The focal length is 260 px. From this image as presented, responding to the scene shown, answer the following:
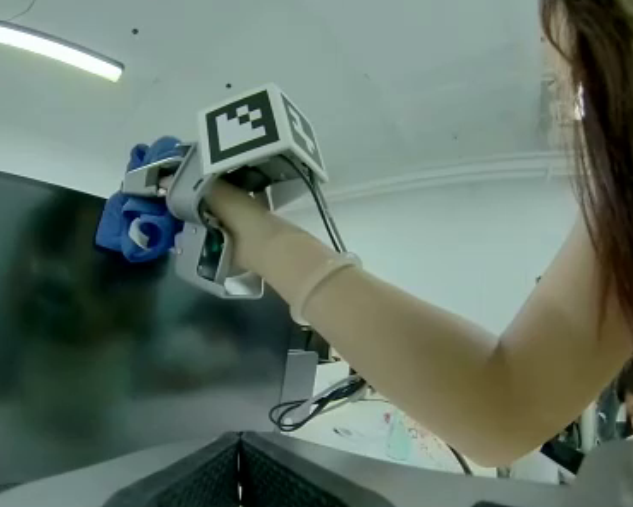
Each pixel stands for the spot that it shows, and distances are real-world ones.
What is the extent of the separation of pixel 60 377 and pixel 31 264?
5.00 inches

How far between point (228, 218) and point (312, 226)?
12.365 ft

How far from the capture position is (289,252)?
7.90 inches

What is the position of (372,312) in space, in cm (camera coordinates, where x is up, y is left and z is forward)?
(-3.8, -3.8, 17.5)

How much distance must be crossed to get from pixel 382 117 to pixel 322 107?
680 millimetres

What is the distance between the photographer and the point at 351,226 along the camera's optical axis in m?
3.701

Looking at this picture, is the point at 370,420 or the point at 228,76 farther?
the point at 228,76

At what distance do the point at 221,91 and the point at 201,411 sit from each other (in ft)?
10.210

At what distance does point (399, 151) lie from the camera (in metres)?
3.467

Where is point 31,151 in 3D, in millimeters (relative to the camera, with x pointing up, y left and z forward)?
(1344, 2907, 1719)

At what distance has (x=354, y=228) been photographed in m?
3.678

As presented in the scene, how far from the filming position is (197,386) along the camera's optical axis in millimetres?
309

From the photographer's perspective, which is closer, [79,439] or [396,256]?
[79,439]

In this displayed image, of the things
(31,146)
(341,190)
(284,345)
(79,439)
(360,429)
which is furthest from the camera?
(341,190)

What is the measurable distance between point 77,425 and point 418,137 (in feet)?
12.366

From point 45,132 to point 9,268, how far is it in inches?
135.80

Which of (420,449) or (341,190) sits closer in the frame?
(420,449)

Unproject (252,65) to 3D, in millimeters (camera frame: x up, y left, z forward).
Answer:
(1876, 511, 2329)

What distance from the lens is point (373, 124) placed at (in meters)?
3.080

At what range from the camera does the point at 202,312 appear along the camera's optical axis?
0.329 meters

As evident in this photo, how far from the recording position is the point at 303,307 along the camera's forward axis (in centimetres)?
19.1

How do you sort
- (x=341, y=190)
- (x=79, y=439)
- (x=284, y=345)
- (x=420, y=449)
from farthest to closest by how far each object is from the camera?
(x=341, y=190) → (x=420, y=449) → (x=284, y=345) → (x=79, y=439)

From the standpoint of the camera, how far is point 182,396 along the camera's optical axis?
0.939ft
